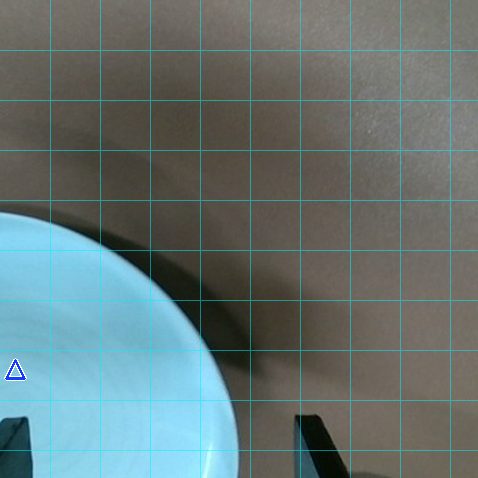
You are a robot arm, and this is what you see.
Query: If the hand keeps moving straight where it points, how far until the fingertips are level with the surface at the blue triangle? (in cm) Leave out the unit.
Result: 5.8
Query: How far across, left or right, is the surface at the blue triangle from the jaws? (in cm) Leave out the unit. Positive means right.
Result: -6.5
